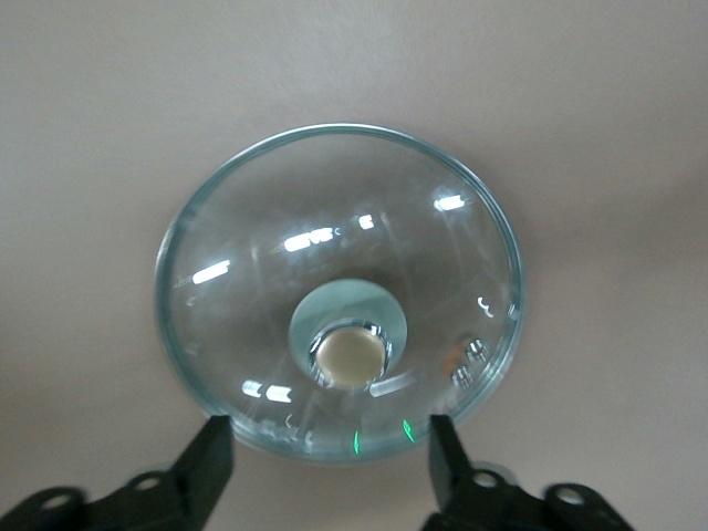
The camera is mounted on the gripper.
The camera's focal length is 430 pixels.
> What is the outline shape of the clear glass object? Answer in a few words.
Round, like a circle
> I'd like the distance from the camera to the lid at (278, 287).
27.8 cm.
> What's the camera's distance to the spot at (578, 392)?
31.9 cm.
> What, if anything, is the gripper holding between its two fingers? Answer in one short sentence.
The gripper isn't holding anything between its fingers.
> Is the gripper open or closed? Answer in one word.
Open
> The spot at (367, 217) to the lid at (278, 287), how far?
7.3 cm.
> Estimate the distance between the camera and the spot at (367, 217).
26.7 cm.
